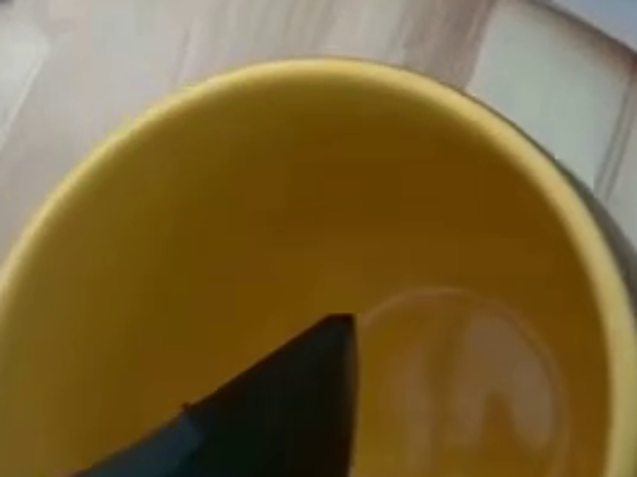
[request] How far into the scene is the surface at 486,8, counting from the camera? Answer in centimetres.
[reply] The depth is 21.2 centimetres.
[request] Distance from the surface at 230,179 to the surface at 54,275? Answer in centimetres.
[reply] Best guess: 2.7 centimetres.
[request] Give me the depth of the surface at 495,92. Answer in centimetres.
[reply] Roughly 20.5 centimetres from the viewpoint.
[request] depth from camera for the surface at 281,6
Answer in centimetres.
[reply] Around 23.7 centimetres.
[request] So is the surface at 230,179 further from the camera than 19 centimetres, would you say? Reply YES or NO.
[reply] NO
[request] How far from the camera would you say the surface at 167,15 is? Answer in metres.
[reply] The depth is 0.251 metres.
